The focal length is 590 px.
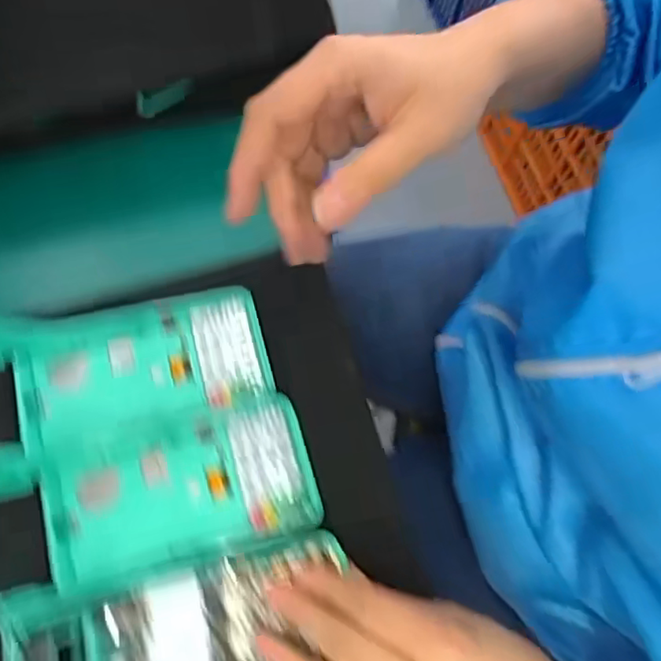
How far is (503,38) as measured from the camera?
0.978 ft

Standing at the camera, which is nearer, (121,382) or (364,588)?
(364,588)

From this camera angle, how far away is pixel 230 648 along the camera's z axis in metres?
0.328

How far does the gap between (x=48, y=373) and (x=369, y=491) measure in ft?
1.050

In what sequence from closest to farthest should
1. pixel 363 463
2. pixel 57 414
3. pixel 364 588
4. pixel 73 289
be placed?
1. pixel 364 588
2. pixel 57 414
3. pixel 73 289
4. pixel 363 463

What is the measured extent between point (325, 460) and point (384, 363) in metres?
0.112

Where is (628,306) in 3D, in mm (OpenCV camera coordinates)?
(138, -11, 278)

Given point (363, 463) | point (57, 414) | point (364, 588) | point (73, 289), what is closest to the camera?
point (364, 588)

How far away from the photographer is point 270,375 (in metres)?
0.369

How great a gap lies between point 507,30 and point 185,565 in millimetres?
335

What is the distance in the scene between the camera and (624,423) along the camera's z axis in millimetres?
269

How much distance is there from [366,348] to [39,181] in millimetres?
329

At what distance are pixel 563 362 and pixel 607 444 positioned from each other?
4.3cm

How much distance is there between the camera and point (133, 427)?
14.29 inches

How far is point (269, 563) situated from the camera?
0.339 m

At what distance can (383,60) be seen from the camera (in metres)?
0.258

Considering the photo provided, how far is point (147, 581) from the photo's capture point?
1.060 ft

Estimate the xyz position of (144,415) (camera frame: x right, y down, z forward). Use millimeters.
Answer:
(-115, 52, 365)

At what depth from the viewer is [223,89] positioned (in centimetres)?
38.2

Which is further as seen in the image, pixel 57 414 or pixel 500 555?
pixel 500 555

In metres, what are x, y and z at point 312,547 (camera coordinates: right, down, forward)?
(-0.011, 0.122, 0.340)

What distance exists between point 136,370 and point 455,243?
0.359 metres

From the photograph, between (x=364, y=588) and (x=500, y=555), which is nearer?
(x=364, y=588)
